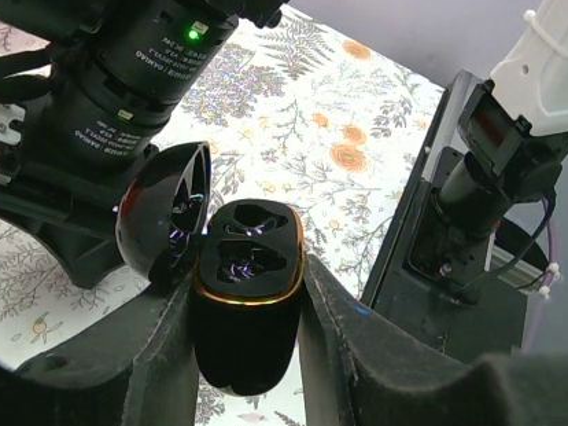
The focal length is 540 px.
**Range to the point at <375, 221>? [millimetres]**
498

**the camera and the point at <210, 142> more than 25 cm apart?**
yes

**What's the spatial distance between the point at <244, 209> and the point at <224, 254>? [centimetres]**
2.0

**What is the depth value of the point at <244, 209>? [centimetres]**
13.8

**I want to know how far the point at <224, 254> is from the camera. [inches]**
4.8

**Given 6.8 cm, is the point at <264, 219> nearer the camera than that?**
no

